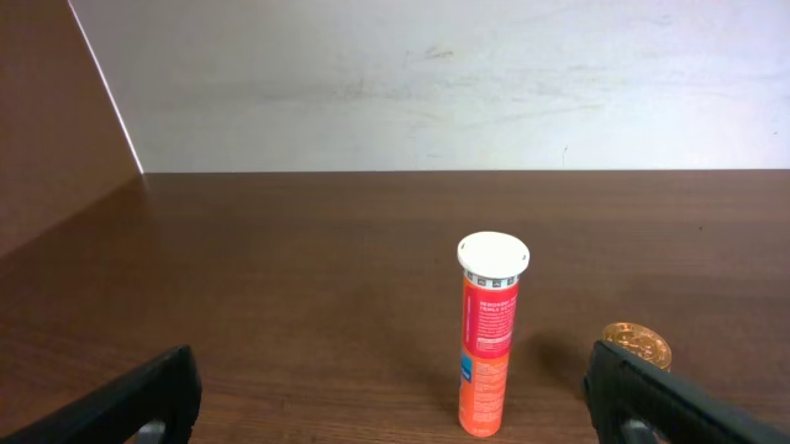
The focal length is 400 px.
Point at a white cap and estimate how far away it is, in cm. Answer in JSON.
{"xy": [491, 252], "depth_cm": 18.9}
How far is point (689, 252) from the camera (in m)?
0.407
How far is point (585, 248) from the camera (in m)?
0.426
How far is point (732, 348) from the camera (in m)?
0.300
